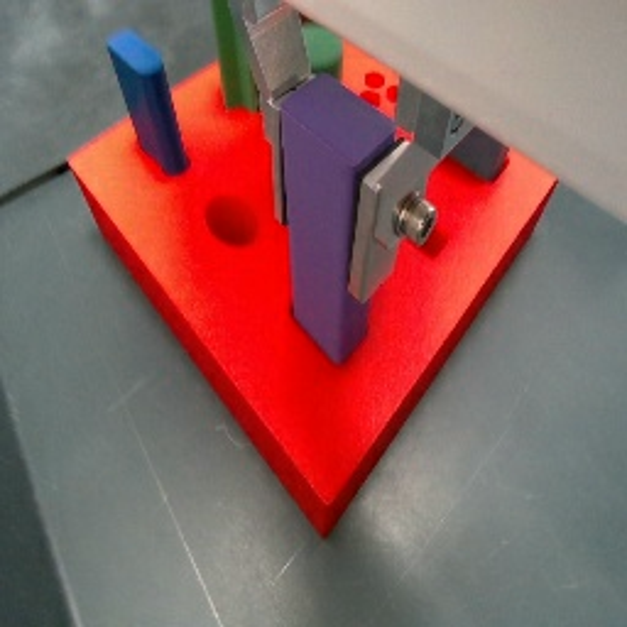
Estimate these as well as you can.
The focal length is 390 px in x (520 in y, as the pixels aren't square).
measured depth of pixel (91,64): 31 cm
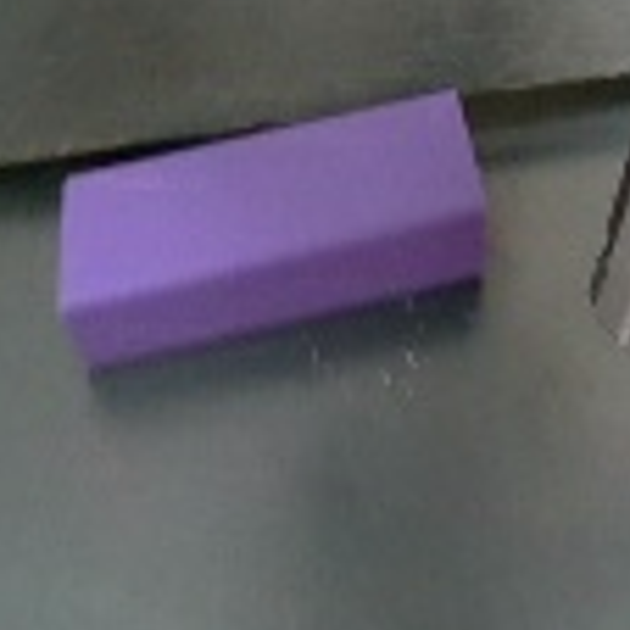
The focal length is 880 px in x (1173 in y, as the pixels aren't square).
measured depth of pixel (532,465): 19 cm
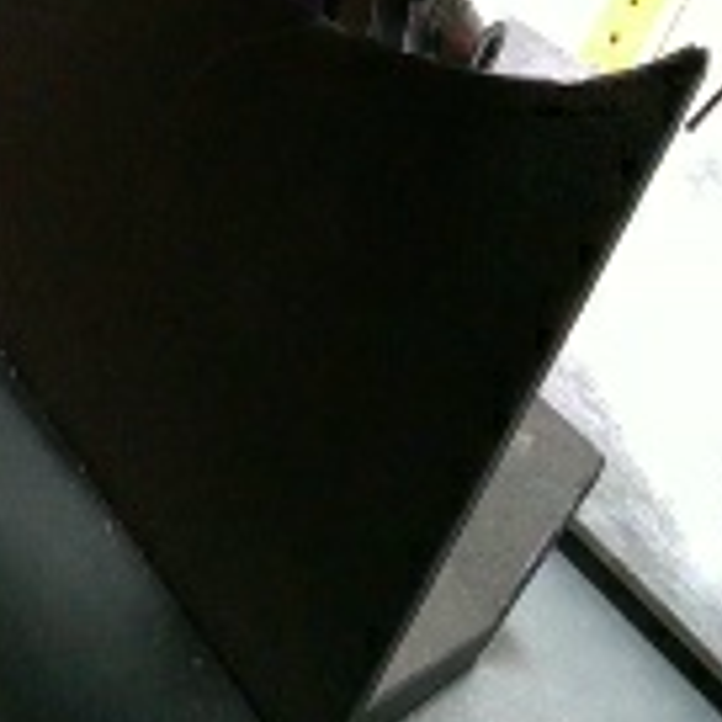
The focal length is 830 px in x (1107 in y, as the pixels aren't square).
measured depth of pixel (71,576): 9 cm
